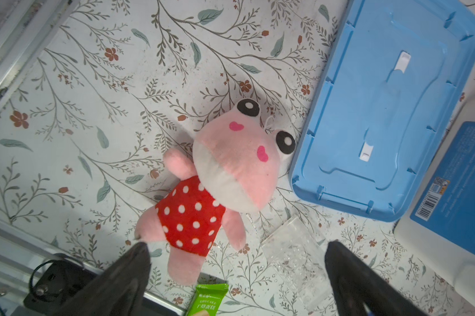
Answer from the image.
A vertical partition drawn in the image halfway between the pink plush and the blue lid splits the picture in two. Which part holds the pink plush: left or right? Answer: Left.
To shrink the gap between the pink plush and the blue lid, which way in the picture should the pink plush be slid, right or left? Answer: Right.
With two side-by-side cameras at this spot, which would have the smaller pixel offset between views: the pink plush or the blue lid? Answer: The blue lid.
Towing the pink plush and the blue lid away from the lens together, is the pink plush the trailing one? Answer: Yes.
